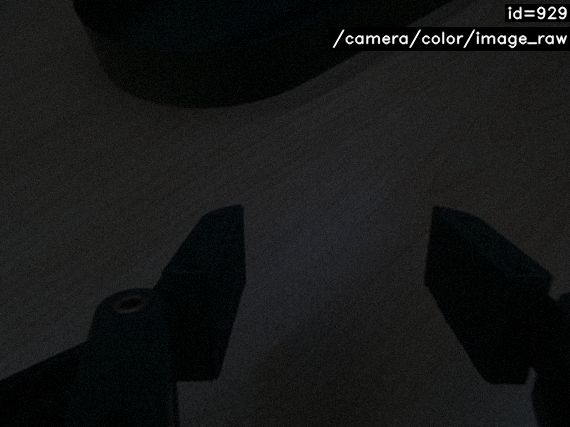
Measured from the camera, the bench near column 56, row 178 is 0.17 m away.
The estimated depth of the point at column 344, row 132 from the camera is 0.18 m.
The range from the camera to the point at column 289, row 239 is 0.15 m.
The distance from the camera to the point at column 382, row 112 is 0.19 m.
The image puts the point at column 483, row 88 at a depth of 0.20 m.
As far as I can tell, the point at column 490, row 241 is 0.08 m from the camera.
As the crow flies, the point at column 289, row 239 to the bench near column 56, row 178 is 0.11 m.
